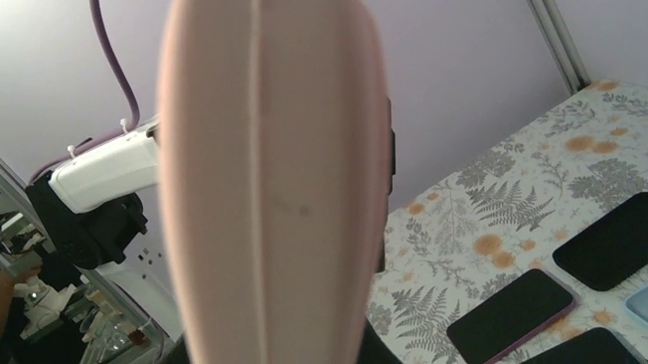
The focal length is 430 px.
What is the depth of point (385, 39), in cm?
80.4
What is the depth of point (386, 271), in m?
0.72
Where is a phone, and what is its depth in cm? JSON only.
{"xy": [533, 301], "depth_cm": 7.9}
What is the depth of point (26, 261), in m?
0.96
